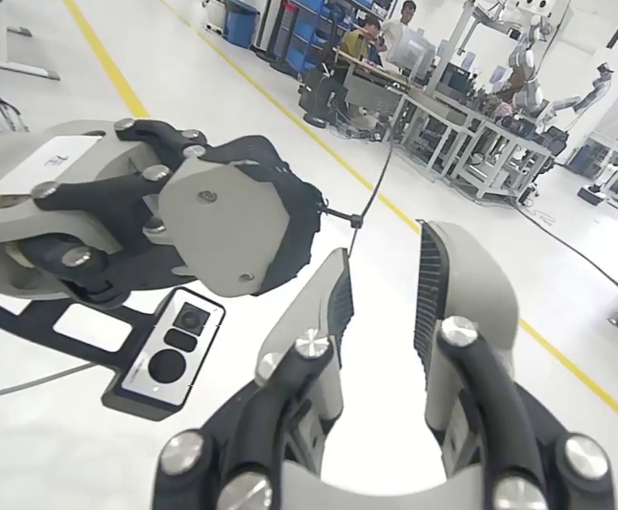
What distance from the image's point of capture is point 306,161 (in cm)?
287.3

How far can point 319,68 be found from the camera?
390.8cm

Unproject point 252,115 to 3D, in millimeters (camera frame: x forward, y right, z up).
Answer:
(3240, -441, 1202)

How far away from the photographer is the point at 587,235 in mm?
4063

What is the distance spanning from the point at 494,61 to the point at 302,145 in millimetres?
3199

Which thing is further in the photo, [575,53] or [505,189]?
[575,53]

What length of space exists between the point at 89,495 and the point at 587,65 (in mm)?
6358

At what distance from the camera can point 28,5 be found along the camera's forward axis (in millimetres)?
3251

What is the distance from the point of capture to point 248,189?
126mm

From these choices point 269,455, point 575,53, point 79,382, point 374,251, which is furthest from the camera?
point 575,53

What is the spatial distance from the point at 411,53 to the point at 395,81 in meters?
0.466

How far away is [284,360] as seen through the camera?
8.5cm

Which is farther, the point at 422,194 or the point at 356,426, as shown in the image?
the point at 422,194

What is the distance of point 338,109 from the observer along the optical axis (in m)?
3.824

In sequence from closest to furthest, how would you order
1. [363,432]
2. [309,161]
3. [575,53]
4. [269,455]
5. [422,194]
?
[269,455], [363,432], [309,161], [422,194], [575,53]

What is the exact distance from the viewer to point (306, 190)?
0.135 metres

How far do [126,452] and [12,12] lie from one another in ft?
12.281

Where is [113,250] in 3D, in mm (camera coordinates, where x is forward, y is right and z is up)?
(140, -64, 2)

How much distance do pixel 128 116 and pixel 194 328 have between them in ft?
8.089

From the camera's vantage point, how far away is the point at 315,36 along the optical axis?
4518mm

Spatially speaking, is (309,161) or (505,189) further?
(505,189)

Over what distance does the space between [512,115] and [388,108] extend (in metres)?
1.387

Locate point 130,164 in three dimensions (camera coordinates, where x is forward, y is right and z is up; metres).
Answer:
(0.161, -0.068, 0.036)
